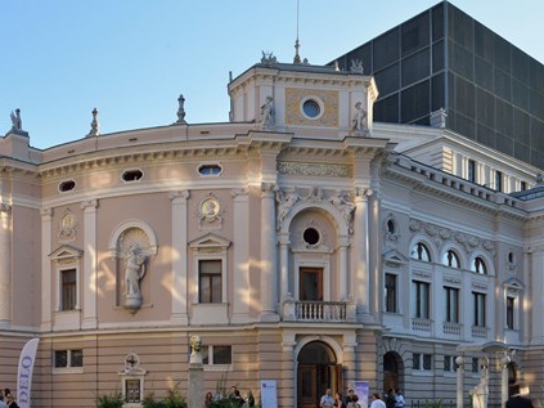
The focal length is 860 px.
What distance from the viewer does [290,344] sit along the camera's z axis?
36.2 m

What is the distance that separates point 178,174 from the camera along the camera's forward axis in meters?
38.4

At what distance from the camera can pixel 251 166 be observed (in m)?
37.8

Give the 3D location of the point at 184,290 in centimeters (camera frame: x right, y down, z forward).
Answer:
(-386, 380, 3756)

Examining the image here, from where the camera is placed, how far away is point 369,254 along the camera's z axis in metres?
38.5

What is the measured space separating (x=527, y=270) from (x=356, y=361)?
19482 mm

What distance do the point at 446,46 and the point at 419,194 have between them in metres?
16.6

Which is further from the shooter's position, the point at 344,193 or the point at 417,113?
the point at 417,113

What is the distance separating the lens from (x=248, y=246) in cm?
3742

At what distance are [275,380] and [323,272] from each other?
18.2ft

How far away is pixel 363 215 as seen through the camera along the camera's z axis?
38.2m

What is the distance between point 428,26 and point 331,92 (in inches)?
864

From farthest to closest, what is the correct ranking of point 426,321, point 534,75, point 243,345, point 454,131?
point 534,75 > point 454,131 > point 426,321 > point 243,345

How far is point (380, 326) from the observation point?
123 feet

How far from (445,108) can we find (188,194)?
2382 centimetres

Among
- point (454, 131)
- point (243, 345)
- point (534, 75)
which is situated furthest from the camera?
point (534, 75)

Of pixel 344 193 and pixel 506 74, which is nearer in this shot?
pixel 344 193

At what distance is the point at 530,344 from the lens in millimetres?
51415

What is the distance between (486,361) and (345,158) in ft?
39.8

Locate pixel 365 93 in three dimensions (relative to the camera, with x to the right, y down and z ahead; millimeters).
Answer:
(4286, -5055, 39879)

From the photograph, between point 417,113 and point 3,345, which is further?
point 417,113

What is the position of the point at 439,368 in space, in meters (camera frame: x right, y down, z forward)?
(8.55, 8.43, 44.03)

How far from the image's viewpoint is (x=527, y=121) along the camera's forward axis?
6533 centimetres
